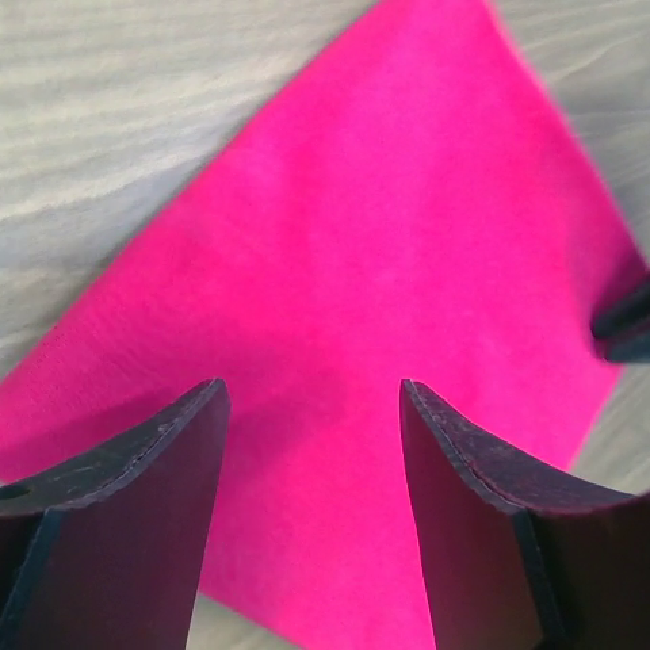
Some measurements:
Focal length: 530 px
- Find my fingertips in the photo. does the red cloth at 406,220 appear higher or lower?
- The red cloth at 406,220 is higher in the photo.
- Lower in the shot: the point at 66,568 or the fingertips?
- In the shot, the point at 66,568 appears lower than the fingertips.
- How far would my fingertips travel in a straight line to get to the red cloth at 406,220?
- I estimate 10.5 centimetres.
